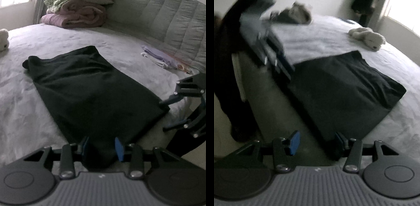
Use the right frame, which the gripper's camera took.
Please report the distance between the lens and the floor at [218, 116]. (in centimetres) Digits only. 65.7
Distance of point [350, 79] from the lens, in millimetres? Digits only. 276
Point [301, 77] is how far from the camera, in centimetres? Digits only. 24.6
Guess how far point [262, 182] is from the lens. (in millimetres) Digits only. 41
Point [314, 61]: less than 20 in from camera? yes
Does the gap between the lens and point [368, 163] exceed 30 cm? no
